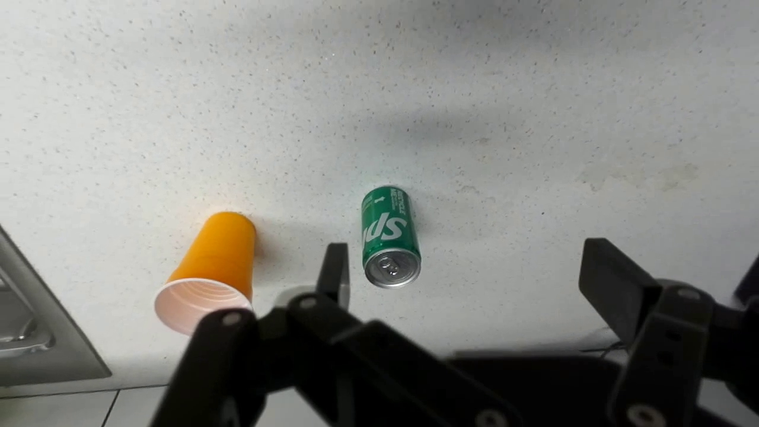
- Could you work out the distance between the green can at (391, 244) and the orange cup at (225, 274)? Measure in meters. Tell me briefly.
- Just about 0.155 m.
- What's the grasp width for the green can? Measure in meters. Tell me briefly.
- roughly 0.053 m
- Let me know whether the orange cup exceeds 0.1 m in width.
- nope
- The green can — real length? Measure in meters. Answer in a sentence.
- I make the green can about 0.109 m.
